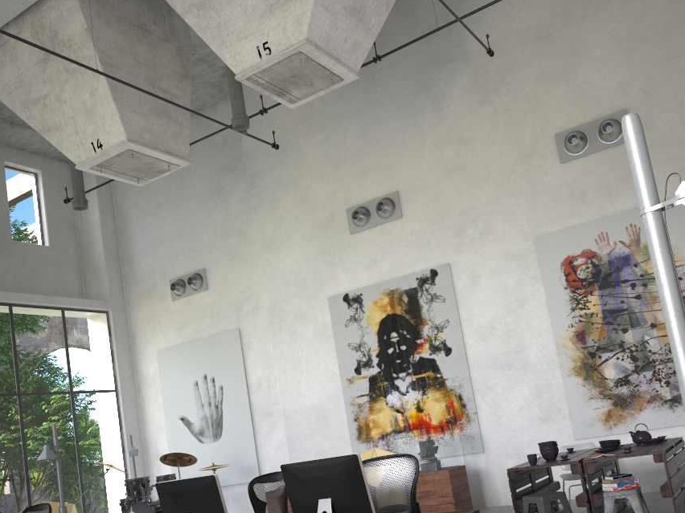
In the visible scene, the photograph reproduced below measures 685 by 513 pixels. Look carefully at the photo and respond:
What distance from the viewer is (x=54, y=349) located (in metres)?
40.2

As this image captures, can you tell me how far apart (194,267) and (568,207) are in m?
7.86

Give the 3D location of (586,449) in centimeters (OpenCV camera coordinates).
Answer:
(295, 232, 828)

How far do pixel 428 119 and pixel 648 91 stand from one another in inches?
132

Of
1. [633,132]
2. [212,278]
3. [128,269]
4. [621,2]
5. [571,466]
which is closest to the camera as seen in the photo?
[633,132]

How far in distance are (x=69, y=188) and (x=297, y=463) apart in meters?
13.1

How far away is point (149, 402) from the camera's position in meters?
15.1

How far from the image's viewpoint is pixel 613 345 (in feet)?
31.9

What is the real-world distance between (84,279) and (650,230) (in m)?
15.6

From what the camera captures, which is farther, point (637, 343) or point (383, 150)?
point (383, 150)

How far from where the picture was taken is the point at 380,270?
1193cm

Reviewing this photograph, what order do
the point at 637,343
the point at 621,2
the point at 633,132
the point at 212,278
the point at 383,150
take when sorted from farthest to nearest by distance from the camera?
the point at 212,278
the point at 383,150
the point at 621,2
the point at 637,343
the point at 633,132

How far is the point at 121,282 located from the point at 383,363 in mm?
7175

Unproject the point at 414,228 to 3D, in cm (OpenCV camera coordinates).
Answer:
(118, -45, 1169)

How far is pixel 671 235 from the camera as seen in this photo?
9.54 metres

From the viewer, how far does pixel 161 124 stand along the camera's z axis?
10573 mm

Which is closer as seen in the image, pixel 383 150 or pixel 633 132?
pixel 633 132

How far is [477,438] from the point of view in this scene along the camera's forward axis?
1058 cm

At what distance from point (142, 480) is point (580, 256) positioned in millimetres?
8386

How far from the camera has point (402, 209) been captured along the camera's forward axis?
38.9 feet

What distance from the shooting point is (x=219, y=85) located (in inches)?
568

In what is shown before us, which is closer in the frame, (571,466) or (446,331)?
(571,466)

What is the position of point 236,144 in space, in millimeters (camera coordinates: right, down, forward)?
(-2125, -2238, 14639)
